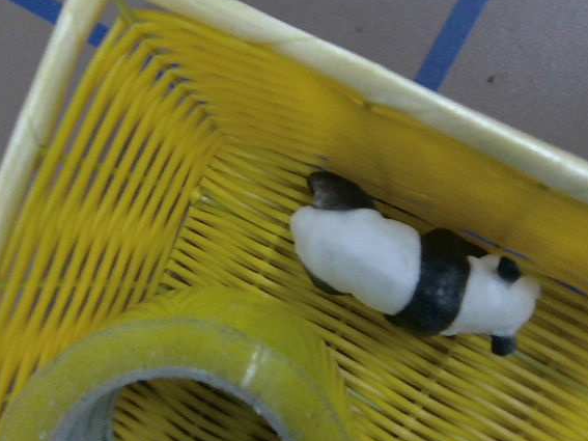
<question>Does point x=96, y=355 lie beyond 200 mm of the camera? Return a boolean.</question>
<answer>false</answer>
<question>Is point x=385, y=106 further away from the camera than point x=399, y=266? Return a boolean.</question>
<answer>false</answer>
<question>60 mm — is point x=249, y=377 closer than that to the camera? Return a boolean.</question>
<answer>false</answer>
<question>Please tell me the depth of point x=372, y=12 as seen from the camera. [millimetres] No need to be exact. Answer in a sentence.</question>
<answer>Point x=372, y=12 sits about 194 mm away.</answer>
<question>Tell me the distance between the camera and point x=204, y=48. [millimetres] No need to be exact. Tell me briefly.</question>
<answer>Maybe 141 mm.</answer>
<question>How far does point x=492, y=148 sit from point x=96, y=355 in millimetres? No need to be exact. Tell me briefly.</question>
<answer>Estimated: 116 mm.</answer>
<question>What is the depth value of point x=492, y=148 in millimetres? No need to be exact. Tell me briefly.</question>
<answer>Maybe 119 mm.</answer>
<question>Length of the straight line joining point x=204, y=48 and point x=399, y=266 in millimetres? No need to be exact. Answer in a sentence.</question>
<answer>I get 89 mm.</answer>
